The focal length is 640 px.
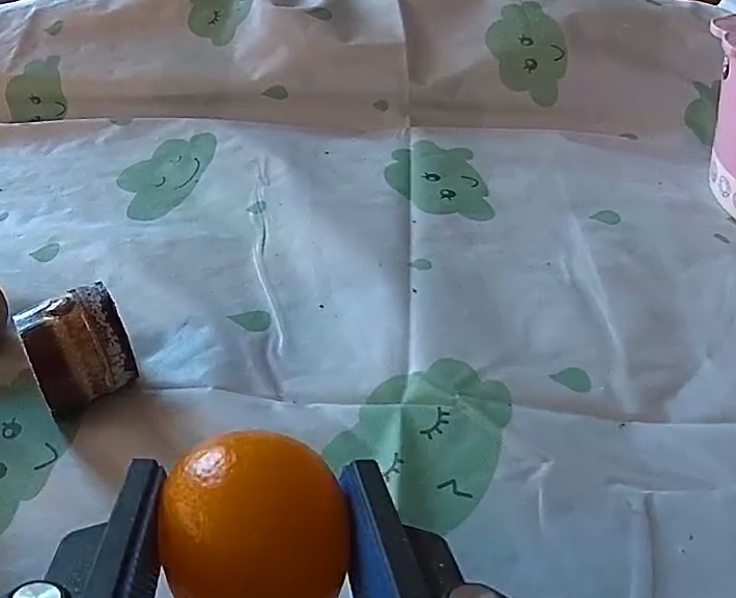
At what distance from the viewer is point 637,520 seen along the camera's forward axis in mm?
152

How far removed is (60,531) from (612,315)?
18.7 cm

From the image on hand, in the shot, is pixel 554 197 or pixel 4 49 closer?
pixel 554 197

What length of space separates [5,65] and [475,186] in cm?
29.4

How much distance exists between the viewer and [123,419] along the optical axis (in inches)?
6.87

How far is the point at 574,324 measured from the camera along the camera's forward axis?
0.208m

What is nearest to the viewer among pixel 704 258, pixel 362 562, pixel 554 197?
pixel 362 562

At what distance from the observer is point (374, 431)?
0.565 ft

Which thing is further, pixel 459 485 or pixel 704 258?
pixel 704 258

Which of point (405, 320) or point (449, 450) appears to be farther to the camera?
point (405, 320)

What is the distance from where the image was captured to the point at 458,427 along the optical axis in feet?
0.568

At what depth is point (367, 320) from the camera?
20.6 centimetres

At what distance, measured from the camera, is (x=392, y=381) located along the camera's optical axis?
186 millimetres

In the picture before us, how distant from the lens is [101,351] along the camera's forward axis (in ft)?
0.545

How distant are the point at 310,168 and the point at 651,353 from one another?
0.163 meters

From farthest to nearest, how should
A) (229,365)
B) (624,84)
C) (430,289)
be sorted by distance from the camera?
(624,84) → (430,289) → (229,365)

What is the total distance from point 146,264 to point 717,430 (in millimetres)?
209

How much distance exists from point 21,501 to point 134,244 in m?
0.120

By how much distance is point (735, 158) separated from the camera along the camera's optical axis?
0.255 meters

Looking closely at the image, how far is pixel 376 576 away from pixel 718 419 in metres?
0.141

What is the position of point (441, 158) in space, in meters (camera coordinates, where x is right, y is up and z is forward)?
(0.035, 0.065, 0.292)

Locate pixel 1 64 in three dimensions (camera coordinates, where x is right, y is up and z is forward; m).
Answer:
(-0.225, 0.152, 0.334)

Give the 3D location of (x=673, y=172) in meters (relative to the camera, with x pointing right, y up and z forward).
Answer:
(0.157, 0.063, 0.293)
